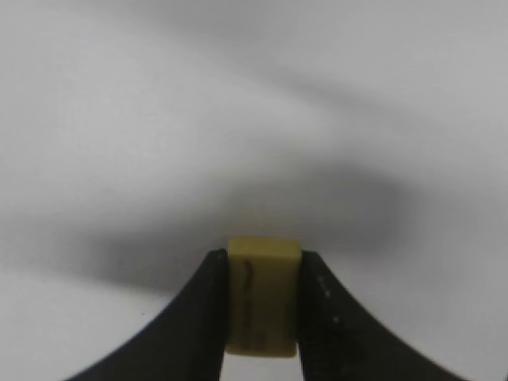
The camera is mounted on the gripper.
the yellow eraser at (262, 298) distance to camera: 4 inches.
